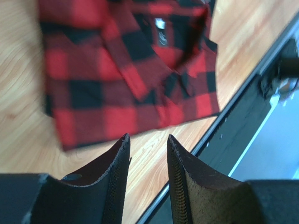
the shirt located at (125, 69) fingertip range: 15.5 centimetres
